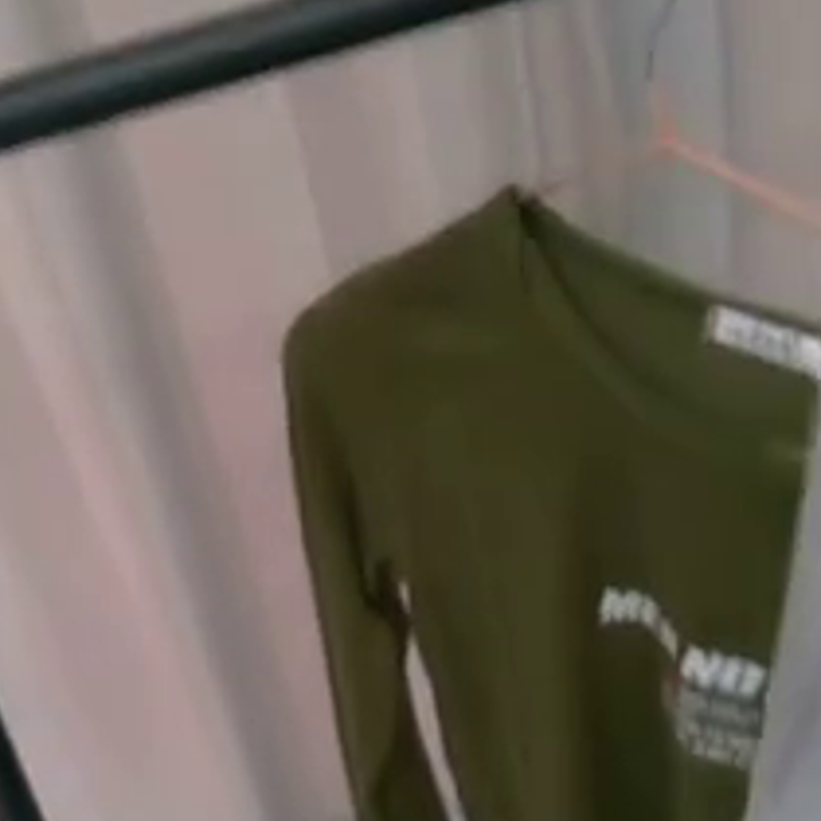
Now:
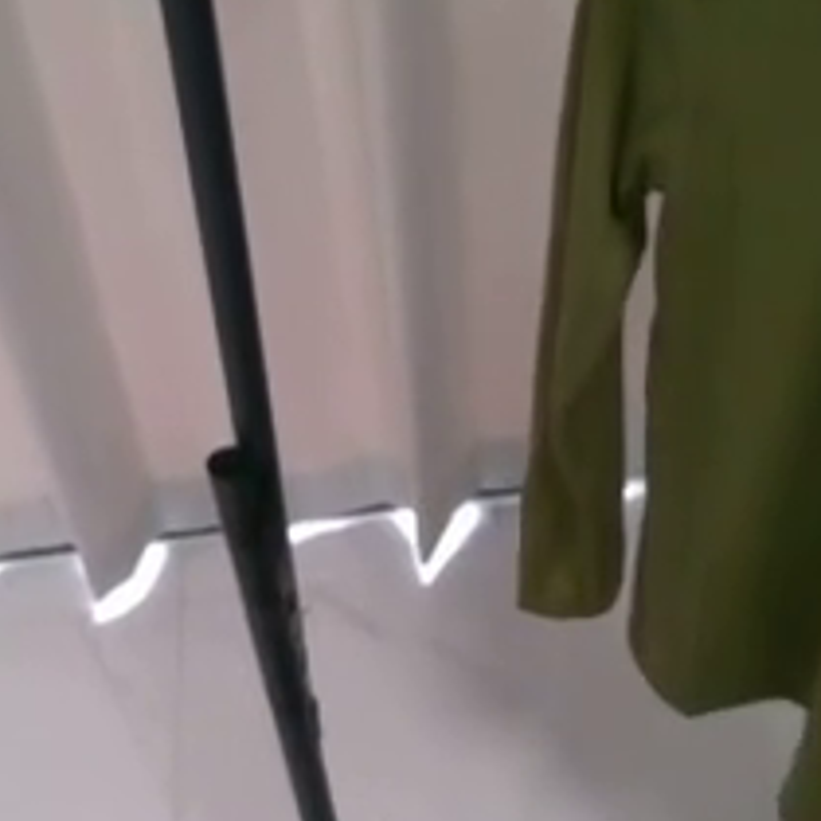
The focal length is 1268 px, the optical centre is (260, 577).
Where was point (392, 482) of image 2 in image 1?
out of view
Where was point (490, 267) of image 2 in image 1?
[302, 648]
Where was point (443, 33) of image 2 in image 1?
[205, 451]
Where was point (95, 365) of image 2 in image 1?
out of view
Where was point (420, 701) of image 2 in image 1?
out of view
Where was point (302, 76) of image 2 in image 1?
[82, 512]
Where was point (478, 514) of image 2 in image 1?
out of view
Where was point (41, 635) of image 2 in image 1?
out of view
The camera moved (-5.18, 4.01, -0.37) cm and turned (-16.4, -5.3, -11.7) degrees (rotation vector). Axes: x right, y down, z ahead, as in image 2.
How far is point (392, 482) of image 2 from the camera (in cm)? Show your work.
In image 1: out of view, so can't triangulate
Estimated depth ≈ 161.6 cm
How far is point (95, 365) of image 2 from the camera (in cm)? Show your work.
In image 1: out of view, so can't triangulate
Estimated depth ≈ 148.2 cm
